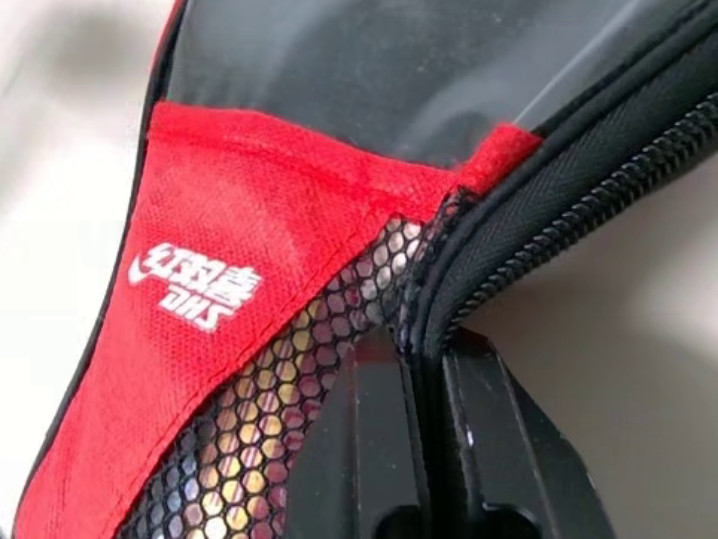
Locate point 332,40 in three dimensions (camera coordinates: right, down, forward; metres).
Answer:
(-0.006, -0.051, 0.133)

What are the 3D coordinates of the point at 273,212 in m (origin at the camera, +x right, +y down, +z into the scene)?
(-0.017, -0.011, 0.116)

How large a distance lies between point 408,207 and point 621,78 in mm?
37

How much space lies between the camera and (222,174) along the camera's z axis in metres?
0.13

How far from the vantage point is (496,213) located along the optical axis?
0.08 metres

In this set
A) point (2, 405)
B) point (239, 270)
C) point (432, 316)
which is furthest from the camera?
point (2, 405)

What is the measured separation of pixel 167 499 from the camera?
0.10 meters

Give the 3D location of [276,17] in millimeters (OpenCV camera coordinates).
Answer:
(-20, -62, 146)

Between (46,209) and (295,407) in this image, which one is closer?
(295,407)

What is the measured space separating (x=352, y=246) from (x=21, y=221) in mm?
185

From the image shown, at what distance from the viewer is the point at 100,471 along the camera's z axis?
0.380 ft

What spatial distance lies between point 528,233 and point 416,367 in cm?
2.4

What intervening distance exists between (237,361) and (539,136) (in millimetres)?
62

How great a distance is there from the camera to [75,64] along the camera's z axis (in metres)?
0.24

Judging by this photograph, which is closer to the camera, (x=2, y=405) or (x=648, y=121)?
(x=648, y=121)

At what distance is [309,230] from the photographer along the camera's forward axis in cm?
10.8

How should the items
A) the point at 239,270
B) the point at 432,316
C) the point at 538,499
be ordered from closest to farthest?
1. the point at 538,499
2. the point at 432,316
3. the point at 239,270

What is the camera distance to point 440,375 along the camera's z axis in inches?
3.12

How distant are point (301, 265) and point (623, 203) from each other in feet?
0.17

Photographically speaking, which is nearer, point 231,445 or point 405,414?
point 405,414

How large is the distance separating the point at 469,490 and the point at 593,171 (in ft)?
0.14

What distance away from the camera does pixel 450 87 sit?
11.3cm

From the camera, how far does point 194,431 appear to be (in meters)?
0.10
